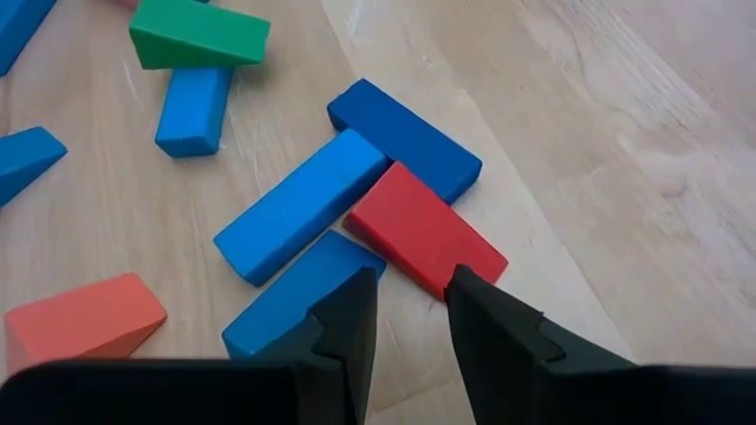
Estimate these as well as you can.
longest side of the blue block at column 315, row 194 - 7 cm
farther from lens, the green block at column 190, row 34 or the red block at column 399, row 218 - the green block
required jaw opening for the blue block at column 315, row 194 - 3 cm
